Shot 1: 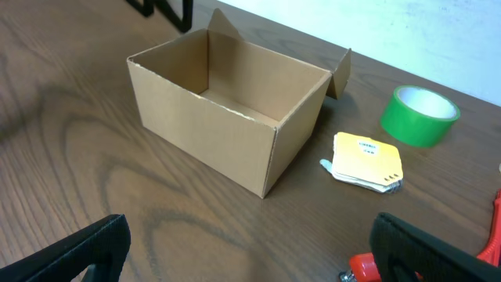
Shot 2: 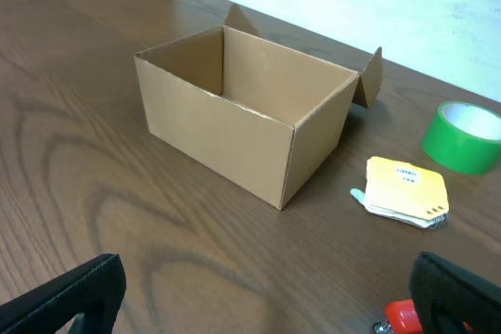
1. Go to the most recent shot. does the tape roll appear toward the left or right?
right
